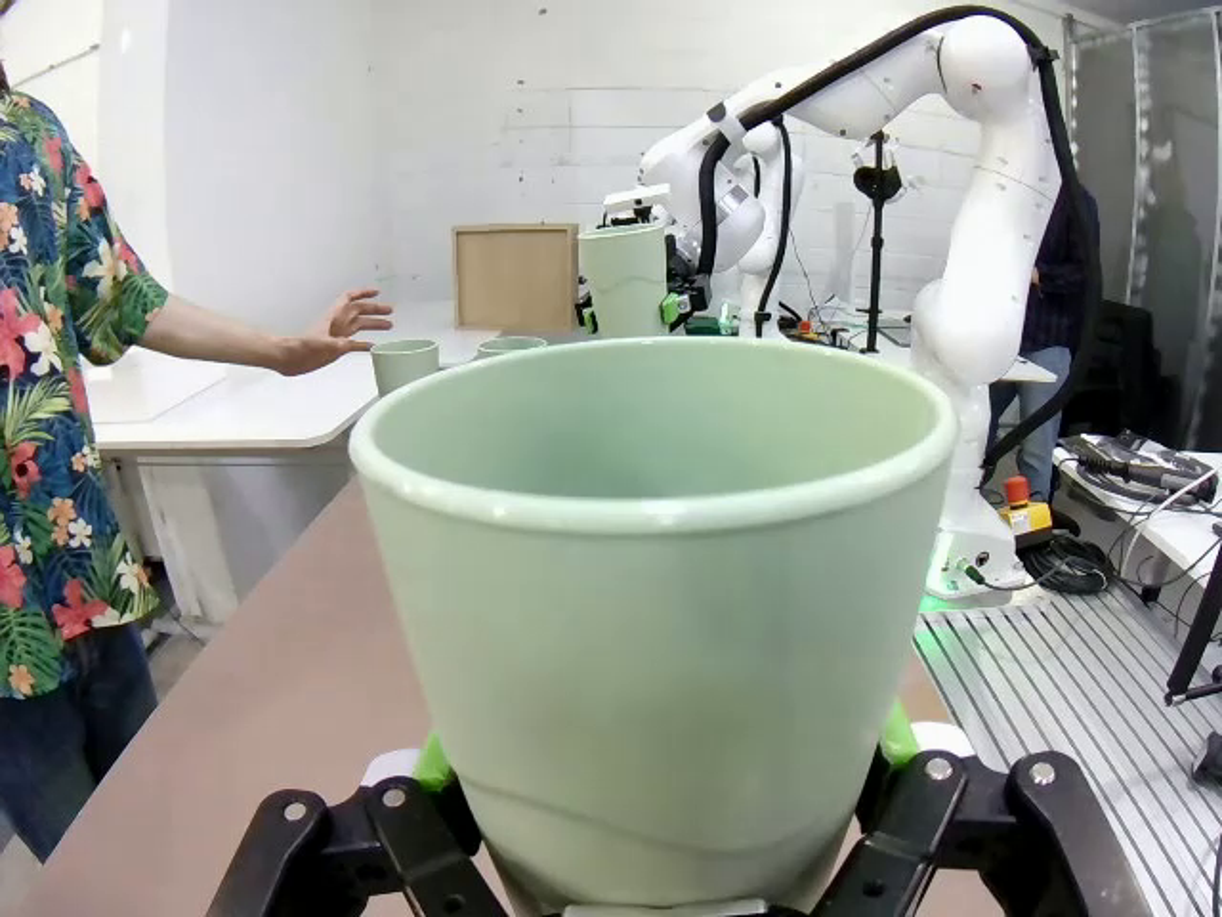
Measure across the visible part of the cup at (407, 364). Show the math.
Real size ≈ 8.0 cm
Endpoints: (375, 370), (438, 359)
Apparent size = √((438 − 375)² + (370 − 359)²) = 64 px
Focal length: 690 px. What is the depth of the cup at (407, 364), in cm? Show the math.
Depth = focal length × real size / apparent size = 690 × 8.0 / 64 = 86.2 cm
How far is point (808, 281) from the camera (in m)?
2.98
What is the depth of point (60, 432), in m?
0.50
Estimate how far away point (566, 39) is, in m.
3.11
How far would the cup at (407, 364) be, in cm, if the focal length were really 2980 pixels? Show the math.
Depth = focal length × real size / apparent size = 2980 × 8.0 / 64 = 372.5 cm
